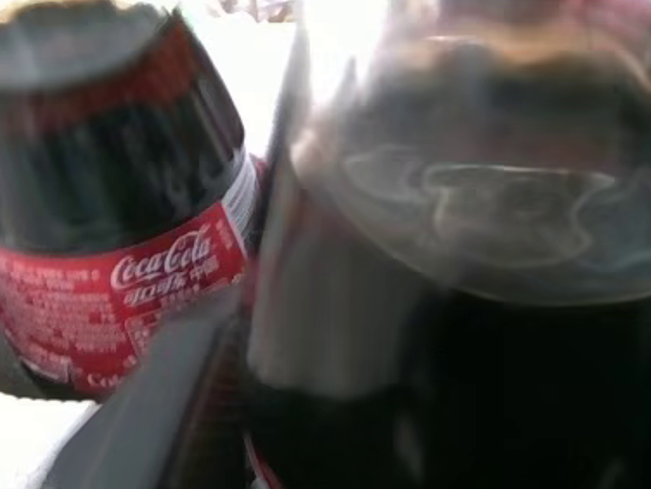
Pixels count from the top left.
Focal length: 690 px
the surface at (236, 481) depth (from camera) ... 7.0 centimeters
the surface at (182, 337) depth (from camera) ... 7.4 centimeters
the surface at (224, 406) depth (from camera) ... 6.9 centimeters
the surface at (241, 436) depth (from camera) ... 7.0 centimeters
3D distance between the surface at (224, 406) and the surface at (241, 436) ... 0.4 centimeters
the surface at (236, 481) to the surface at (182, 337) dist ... 1.6 centimeters
